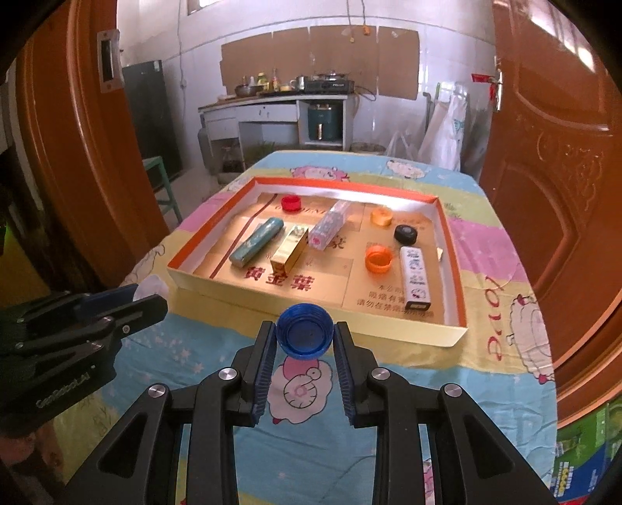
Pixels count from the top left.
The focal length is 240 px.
viewer distance to the surface at (358, 174):
44.6 centimetres
estimated depth of the surface at (433, 84):
132.4 centimetres
distance between the surface at (433, 84) and the surface at (138, 361):
227.5 centimetres
farther item, the surface at (287, 278) vs the surface at (463, 187):
The surface at (463, 187)
sensor-to-surface at (138, 361) distance:
18.0 centimetres
the surface at (279, 95) or the surface at (259, 275) nearer camera:
The surface at (259, 275)
